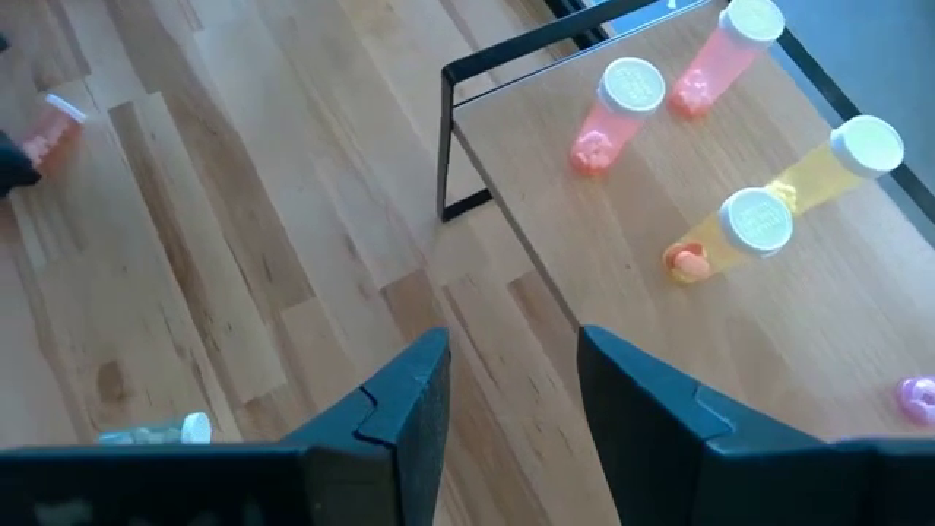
How far forward, along the gripper's axis, is the pink bottle located at (751, 22) from the tips of the jaws? Report lengths in cm. Answer in JSON.
=> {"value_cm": 14.3}
Suppose you drive the end effector forward by 6 cm. Would you still come up short of the white cap located at (868, 148)? Answer in JSON.
=> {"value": true}
what's the in-plane offset to the pink bottle located at (751, 22) from the tool tip's line
Report lengths in cm. Answer in JSON. Count right and down as positive.
=> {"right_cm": 11.4, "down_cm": -8.3}
